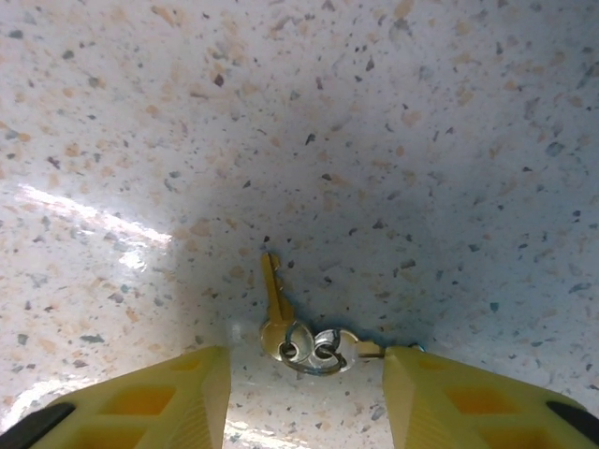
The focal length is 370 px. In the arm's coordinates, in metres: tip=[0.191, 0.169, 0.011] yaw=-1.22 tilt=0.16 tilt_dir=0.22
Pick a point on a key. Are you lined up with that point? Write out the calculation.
Key: pixel (282, 327)
Where the gripper would land: (306, 361)
Offset right in the image ≈ -0.006 m
Offset up in the image ≈ 0.010 m
Image right, in the arm's axes = (cos(yaw), sin(yaw)) = (cos(-1.22), sin(-1.22)) = (0.344, -0.939)
Image up, in the arm's axes = (-sin(yaw), cos(yaw)) = (0.939, 0.344)
Move = offset right * image right + offset up * image up = -0.006 * (0.344, -0.939) + 0.010 * (0.939, 0.344) = (0.007, 0.009) m
New position = tip + move = (0.191, 0.169) + (0.007, 0.009) = (0.198, 0.178) m
Distance to move = sqrt(0.007^2 + 0.009^2) = 0.011 m
Lined up (within 0.02 m)? 0.011 < 0.02, so yes
